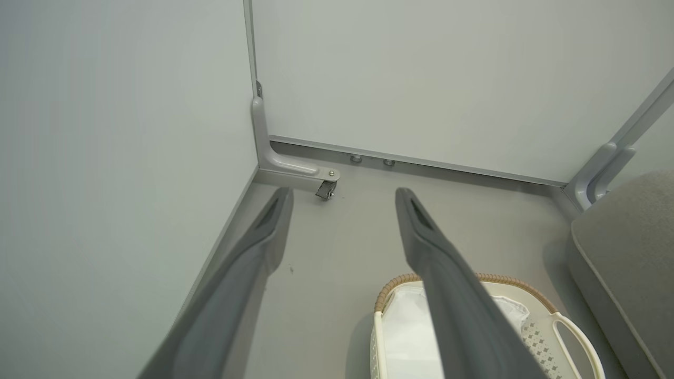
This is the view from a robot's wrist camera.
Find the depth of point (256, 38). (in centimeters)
56.1 cm
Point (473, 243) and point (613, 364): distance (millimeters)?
343 mm
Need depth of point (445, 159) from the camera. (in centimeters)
73.9 cm
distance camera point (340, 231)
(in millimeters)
622 mm
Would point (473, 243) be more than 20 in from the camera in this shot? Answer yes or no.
yes
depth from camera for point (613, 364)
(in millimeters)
464 mm
